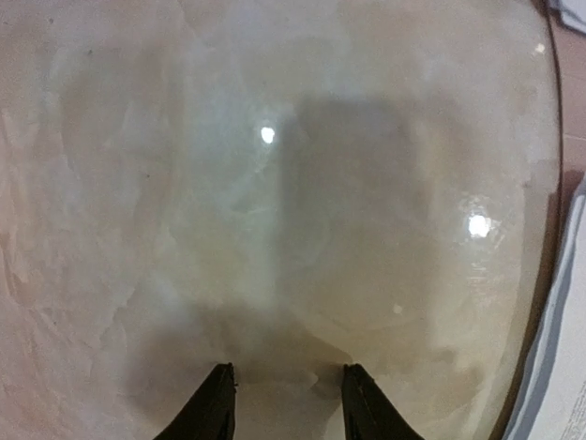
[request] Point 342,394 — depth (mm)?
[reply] Point 342,394 sits about 96 millimeters away.
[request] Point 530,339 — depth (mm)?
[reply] Point 530,339 sits about 89 millimeters away.
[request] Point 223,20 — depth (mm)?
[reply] Point 223,20 sits about 78 millimeters away.
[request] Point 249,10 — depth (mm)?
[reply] Point 249,10 sits about 77 millimeters away.
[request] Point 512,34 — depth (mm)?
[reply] Point 512,34 sits about 73 millimeters away.
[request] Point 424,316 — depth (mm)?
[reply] Point 424,316 sits about 90 millimeters away.
